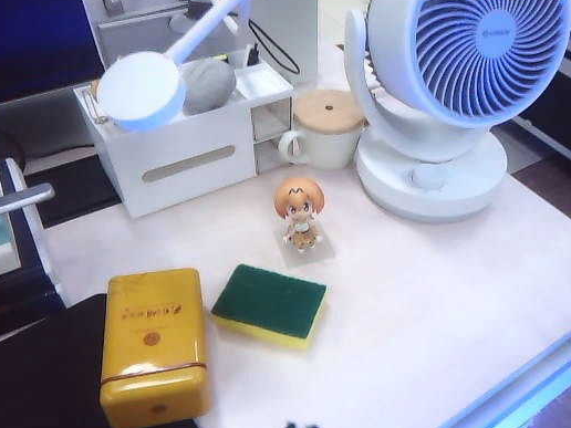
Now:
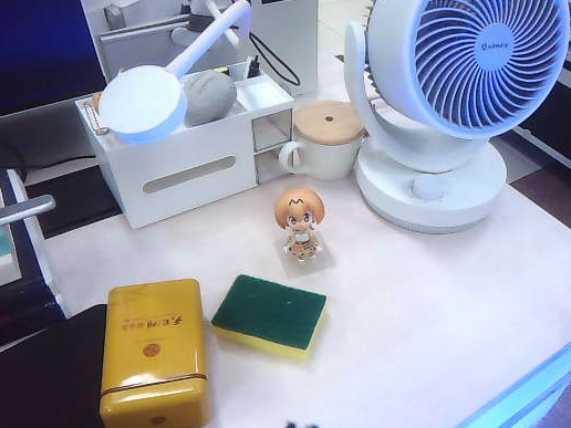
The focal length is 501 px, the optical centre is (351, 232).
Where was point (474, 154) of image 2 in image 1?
[474, 143]
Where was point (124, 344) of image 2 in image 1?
[124, 333]
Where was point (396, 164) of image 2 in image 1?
[397, 153]
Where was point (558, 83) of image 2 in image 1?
[559, 73]
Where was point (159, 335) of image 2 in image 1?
[159, 324]
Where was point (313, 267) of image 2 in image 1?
[313, 256]
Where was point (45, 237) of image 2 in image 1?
[45, 226]
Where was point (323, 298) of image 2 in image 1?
[323, 287]
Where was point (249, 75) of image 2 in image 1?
[248, 63]
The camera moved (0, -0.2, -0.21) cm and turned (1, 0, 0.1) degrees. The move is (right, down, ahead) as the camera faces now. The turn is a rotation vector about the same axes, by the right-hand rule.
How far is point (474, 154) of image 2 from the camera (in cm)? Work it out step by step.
In image 1: (474, 143)
Lens distortion: small
Corrected for the turn = (474, 143) rotated by (-1, 0, -0.1) degrees = (473, 152)
Parallax in y = 152 - 154 = -2 px, too small to triangulate
Depth ~ 68.7 cm
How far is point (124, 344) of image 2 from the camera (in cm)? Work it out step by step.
In image 1: (124, 333)
Lens distortion: small
Corrected for the turn = (124, 333) rotated by (-1, 0, -0.1) degrees = (123, 343)
Parallax in x = 123 - 124 = -1 px, too small to triangulate
Depth ~ 44.9 cm
